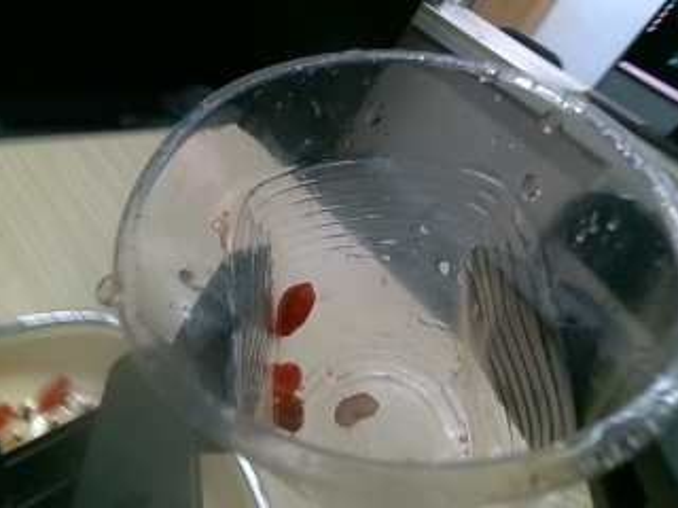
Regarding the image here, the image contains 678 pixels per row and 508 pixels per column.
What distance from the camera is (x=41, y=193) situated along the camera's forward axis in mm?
382

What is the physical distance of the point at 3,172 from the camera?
14.94 inches

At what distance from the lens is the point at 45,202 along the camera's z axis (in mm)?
379

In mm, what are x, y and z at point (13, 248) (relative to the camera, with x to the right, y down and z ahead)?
(-243, -4, 337)

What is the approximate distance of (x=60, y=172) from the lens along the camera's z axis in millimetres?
407

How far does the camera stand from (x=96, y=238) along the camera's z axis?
37.5 centimetres

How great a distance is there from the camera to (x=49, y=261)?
1.128ft

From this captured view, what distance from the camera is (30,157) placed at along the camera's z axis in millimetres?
403

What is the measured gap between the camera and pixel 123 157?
456mm

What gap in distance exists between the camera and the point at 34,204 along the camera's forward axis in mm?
372
